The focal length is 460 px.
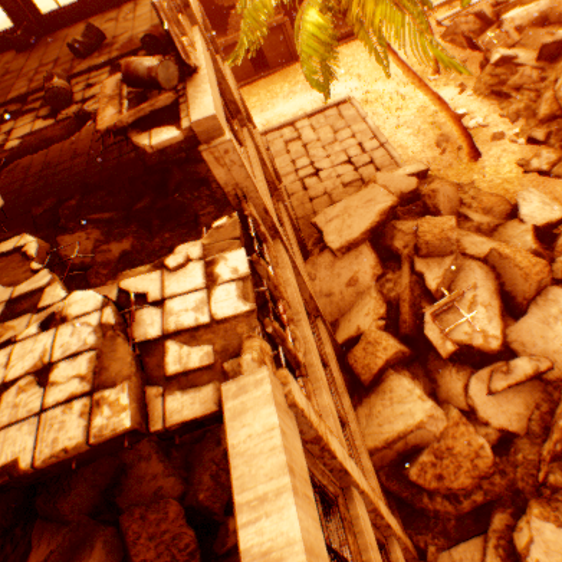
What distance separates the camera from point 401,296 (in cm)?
1365

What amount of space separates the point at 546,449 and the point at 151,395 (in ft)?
29.8

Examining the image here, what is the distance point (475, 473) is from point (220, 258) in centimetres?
823

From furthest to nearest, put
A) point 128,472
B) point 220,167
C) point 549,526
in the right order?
point 549,526
point 220,167
point 128,472

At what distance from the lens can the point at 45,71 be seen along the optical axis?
12.4 meters

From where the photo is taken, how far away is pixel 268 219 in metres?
9.30

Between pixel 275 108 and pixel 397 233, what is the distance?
15.9m

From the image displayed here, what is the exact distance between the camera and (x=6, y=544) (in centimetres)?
680

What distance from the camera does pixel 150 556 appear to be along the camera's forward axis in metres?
5.73

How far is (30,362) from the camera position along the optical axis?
5667 millimetres

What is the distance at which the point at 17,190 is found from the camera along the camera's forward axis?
1533cm

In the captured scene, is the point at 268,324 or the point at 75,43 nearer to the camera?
the point at 268,324

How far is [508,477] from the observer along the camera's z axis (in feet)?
35.3

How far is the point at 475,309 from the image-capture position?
12.3m

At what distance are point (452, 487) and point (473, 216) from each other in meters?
8.80

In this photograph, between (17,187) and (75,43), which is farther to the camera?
(17,187)

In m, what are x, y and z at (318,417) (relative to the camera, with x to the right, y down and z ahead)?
(0.46, 1.51, 5.44)

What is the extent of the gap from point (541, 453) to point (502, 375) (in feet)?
6.07

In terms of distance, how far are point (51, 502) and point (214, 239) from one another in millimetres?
3646

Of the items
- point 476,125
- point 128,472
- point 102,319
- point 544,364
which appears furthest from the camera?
point 476,125

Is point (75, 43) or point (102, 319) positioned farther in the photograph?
point (75, 43)

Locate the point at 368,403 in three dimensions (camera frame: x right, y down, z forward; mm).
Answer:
(2303, 3032, 12009)

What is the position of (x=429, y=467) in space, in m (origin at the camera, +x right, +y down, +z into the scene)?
(3.37, 4.10, 10.56)
